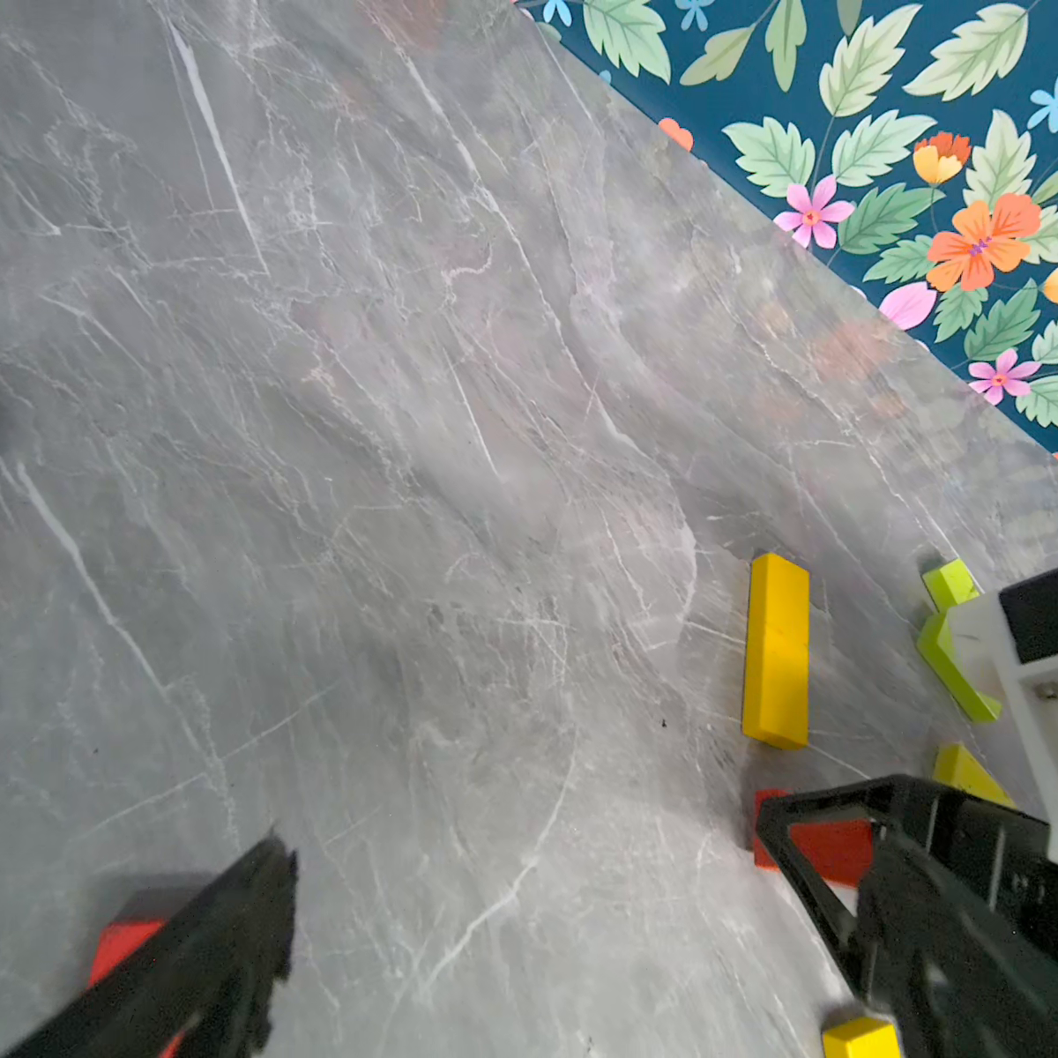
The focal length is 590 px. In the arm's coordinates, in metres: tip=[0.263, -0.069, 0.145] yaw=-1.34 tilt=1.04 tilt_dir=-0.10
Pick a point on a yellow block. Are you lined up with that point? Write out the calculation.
Yellow block: at (778, 622)
Spot straight below the gripper: (402, 868)
Error right in the image ≈ 0.167 m
Error up in the image ≈ 0.103 m
Image right, in the arm's axes = (cos(yaw), sin(yaw)) = (cos(-1.34), sin(-1.34)) = (0.229, -0.973)
Image up, in the arm's axes = (-sin(yaw), cos(yaw)) = (0.973, 0.229)
Move = error right * image right + error up * image up = 0.167 * (0.229, -0.973) + 0.103 * (0.973, 0.229) = (0.138, -0.139) m
Target = tip + move = (0.263, -0.069) + (0.138, -0.139) = (0.401, -0.208) m
Length of the move = sqrt(0.138^2 + (-0.139)^2) = 0.196 m
Lined up (within 0.02 m)? 0.196 >= 0.02, so no
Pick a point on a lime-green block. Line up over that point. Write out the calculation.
Lime-green block: at (949, 582)
Spot straight below the gripper: (402, 868)
Error right in the image ≈ 0.319 m
Error up in the image ≈ 0.153 m
Image right, in the arm's axes = (cos(yaw), sin(yaw)) = (cos(-1.34), sin(-1.34)) = (0.229, -0.973)
Image up, in the arm's axes = (-sin(yaw), cos(yaw)) = (0.973, 0.229)
Move = error right * image right + error up * image up = 0.319 * (0.229, -0.973) + 0.153 * (0.973, 0.229) = (0.222, -0.275) m
Target = tip + move = (0.263, -0.069) + (0.222, -0.275) = (0.485, -0.344) m
Length of the move = sqrt(0.222^2 + (-0.275)^2) = 0.353 m
Lined up to begin with (within 0.02 m)? 0.353 >= 0.02, so no
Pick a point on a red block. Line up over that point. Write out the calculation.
Red block: at (837, 846)
Spot straight below the gripper: (402, 868)
Error right in the image ≈ 0.144 m
Error up in the image ≈ 0.006 m
Image right, in the arm's axes = (cos(yaw), sin(yaw)) = (cos(-1.34), sin(-1.34)) = (0.229, -0.973)
Image up, in the arm's axes = (-sin(yaw), cos(yaw)) = (0.973, 0.229)
Move = error right * image right + error up * image up = 0.144 * (0.229, -0.973) + 0.006 * (0.973, 0.229) = (0.039, -0.139) m
Target = tip + move = (0.263, -0.069) + (0.039, -0.139) = (0.302, -0.208) m
Length of the move = sqrt(0.039^2 + (-0.139)^2) = 0.144 m
Lined up to begin with (within 0.02 m)? 0.144 >= 0.02, so no
